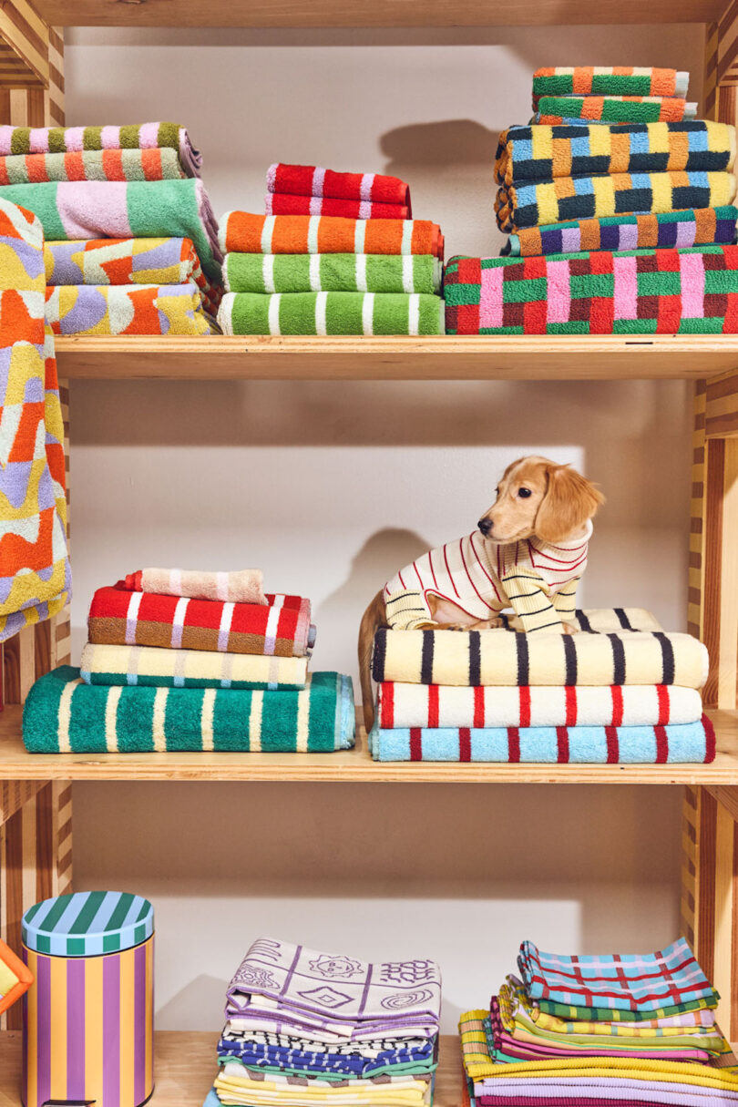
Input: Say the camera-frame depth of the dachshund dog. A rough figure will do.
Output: 1.6 m
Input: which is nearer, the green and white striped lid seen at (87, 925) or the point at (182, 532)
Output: the green and white striped lid seen at (87, 925)
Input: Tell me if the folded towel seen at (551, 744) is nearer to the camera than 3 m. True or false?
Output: true
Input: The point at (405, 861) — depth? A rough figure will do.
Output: 1.8 m
